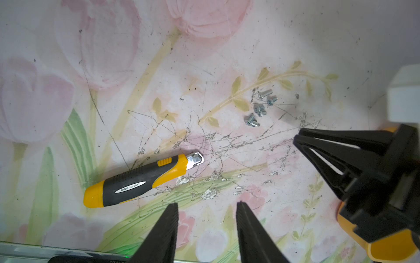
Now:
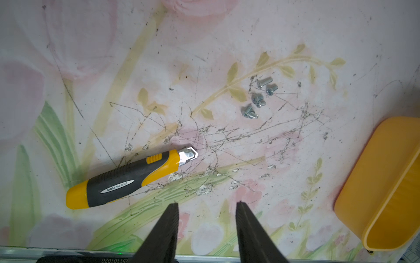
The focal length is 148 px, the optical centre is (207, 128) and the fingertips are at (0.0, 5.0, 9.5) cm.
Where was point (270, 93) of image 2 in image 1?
[271, 103]
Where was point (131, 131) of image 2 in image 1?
[145, 136]
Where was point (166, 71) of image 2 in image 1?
[177, 83]
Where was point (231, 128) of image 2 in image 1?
[235, 135]
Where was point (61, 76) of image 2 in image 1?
[88, 87]
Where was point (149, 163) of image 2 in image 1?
[160, 166]
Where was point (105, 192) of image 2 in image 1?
[119, 192]
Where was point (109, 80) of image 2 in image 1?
[129, 90]
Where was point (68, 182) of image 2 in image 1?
[85, 183]
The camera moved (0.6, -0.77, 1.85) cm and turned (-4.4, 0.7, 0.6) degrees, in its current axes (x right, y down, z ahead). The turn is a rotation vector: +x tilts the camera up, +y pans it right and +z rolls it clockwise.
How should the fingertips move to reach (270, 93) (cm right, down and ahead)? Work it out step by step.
Same point in image 1: (271, 103)
Lens distortion: small
Corrected for the turn = (271, 103) rotated by (4.4, -0.7, -0.6) degrees = (270, 91)
Disparity in y = 91 - 93 = -2 px, too small to triangulate
Depth by eye ≈ 21.1 cm
Right of the camera ≈ 9.1 cm
Down from the camera ≈ -4.7 cm
From the fingertips = (right, down, depth) - fingertips = (9.1, -4.7, 21.1) - (0.0, 5.0, 9.5) = (9.1, -9.7, 11.6) cm
Between the fingers? no
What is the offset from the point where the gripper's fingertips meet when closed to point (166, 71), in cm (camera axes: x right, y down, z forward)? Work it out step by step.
Same point in image 1: (177, 83)
Lens distortion: small
Corrected for the turn = (177, 83) rotated by (4.4, -0.7, -0.6) degrees = (174, 70)
Disparity in x = 174 - 166 = 8 px, too small to triangulate
Depth by eye ≈ 17.4 cm
Right of the camera ≈ -4.9 cm
Down from the camera ≈ -6.3 cm
From the fingertips = (right, down, depth) - fingertips = (-4.9, -6.3, 17.4) - (0.0, 5.0, 9.5) = (-4.9, -11.3, 7.9) cm
Between the fingers? no
